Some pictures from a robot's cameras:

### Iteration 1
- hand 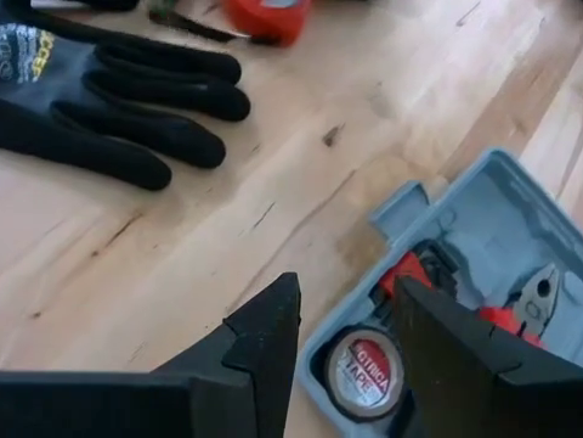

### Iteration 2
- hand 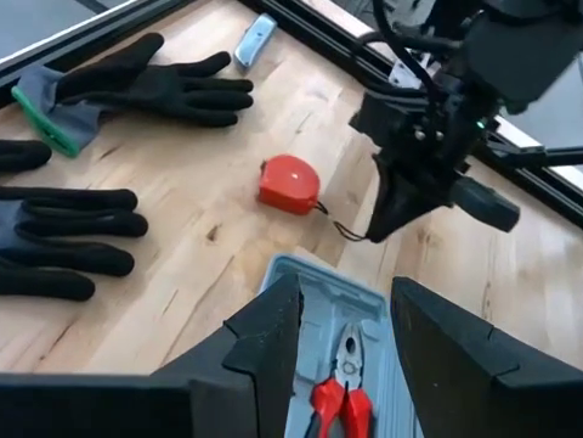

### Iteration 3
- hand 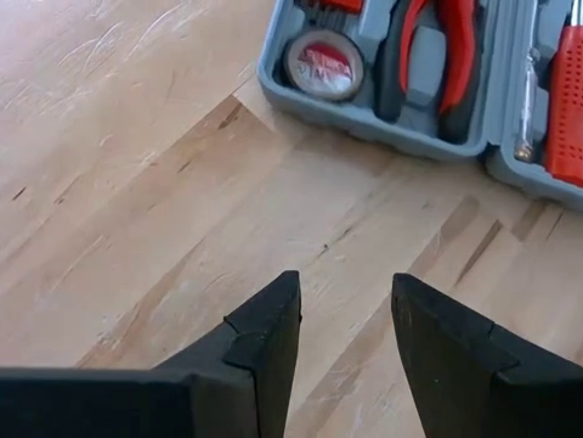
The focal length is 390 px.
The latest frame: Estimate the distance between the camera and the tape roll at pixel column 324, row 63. About 19.8 cm.
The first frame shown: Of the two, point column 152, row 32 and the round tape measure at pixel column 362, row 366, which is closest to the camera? The round tape measure at pixel column 362, row 366.
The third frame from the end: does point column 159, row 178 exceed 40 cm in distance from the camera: Nope.
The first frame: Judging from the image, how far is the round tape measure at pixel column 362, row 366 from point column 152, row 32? About 22.5 cm.
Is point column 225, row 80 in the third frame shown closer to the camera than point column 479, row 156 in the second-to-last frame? Yep.
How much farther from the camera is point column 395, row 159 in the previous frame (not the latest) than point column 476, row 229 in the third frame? 12.7 cm.
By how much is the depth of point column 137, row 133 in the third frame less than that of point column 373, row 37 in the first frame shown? 10.2 cm.
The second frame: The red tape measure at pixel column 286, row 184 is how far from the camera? About 38.6 cm.
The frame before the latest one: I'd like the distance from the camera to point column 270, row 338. About 6.9 cm.
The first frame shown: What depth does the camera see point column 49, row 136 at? About 19.1 cm.
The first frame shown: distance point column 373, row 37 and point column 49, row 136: About 22.8 cm.
